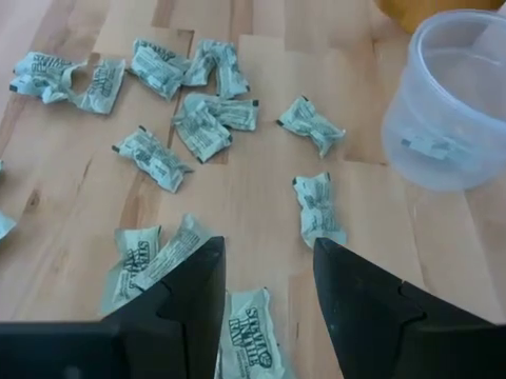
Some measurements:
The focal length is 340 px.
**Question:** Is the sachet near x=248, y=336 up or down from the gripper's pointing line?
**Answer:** Down.

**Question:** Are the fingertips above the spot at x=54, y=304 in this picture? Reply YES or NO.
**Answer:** YES.

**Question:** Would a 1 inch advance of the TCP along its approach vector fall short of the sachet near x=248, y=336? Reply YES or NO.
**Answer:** YES.

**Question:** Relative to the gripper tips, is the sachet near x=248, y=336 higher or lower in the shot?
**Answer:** Lower.

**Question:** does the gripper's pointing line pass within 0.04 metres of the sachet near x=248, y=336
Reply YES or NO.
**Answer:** NO.

